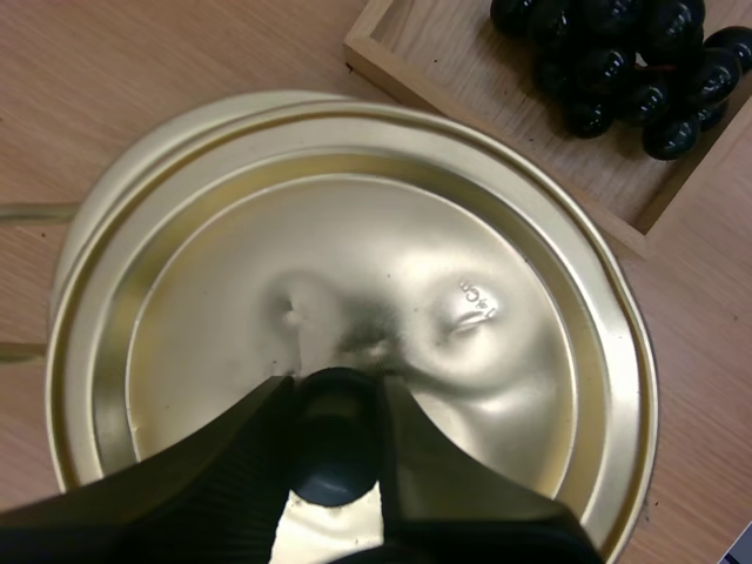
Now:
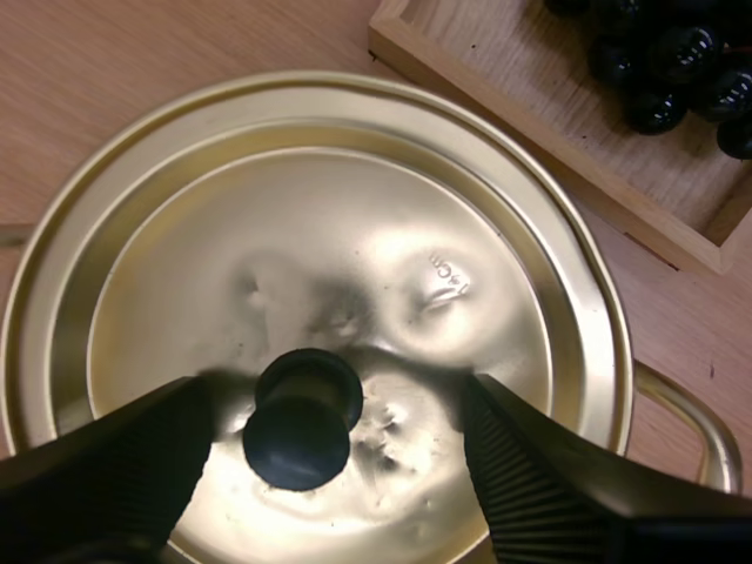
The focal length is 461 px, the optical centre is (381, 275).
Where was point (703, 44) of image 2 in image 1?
[616, 62]
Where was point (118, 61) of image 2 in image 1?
[127, 70]
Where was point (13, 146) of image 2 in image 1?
[33, 142]
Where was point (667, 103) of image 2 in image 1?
[597, 112]
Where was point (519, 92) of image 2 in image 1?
[475, 100]
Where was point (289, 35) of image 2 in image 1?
[277, 50]
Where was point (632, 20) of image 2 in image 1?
[561, 42]
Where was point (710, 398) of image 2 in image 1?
hidden
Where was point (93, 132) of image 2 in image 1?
[104, 131]
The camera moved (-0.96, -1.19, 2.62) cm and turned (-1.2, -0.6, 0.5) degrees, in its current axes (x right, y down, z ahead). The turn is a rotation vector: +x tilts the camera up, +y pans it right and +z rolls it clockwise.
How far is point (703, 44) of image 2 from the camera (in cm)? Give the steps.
Same point in image 1: (616, 62)
Lens distortion: small
Corrected for the turn = (616, 62) rotated by (1.2, 0.6, -0.5) degrees = (623, 47)
Shift in x = 623 - 703 = -80 px
Pixels from centre = 623 - 381 = 242 px
Depth = (focal length × move right - pixels from centre × move ahead) / shift = (461 × (-0.96) - 242 × 2.62) / (-80) = (-442.56 - 634.04) / (-80) = -1076.6 / (-80) = 13.5 cm
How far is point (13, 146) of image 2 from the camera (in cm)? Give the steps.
Same point in image 1: (33, 142)
Lens distortion: small
Corrected for the turn = (33, 142) rotated by (1.2, 0.6, -0.5) degrees = (37, 136)
Shift in x = 37 - 13 = 24 px
Pixels from centre = 37 - 381 = -344 px
Depth = (focal length × move right - pixels from centre × move ahead) / shift = (461 × (-0.96) - (-344) × 2.62) / 24 = (-442.56 - (-901.28)) / 24 = 458.72 / 24 = 19.1 cm
